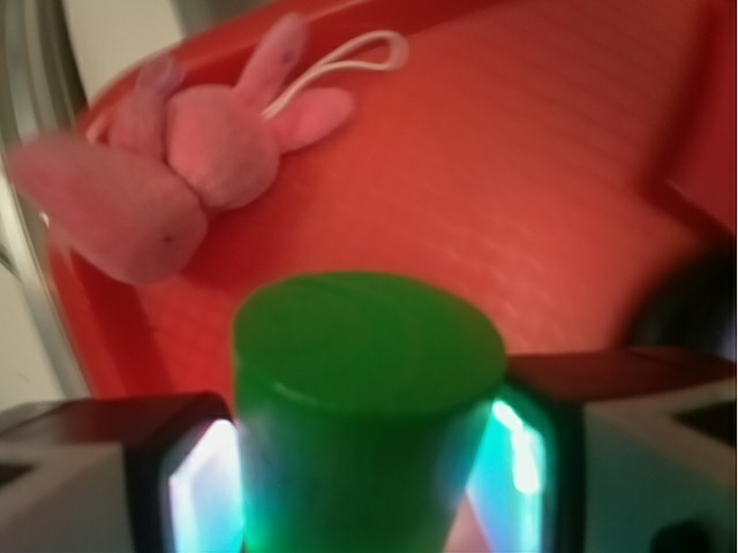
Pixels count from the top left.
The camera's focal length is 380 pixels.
the surface at x=286, y=84 ↔ the surface at x=702, y=53 distance (centimeters): 13.6
closer to camera (the surface at x=133, y=167 vs the surface at x=286, y=84): surface at x=133, y=167
the surface at x=462, y=134 depth from viewpoint (centimeters): 11.5
the surface at x=702, y=53 depth (centimeters): 10.6
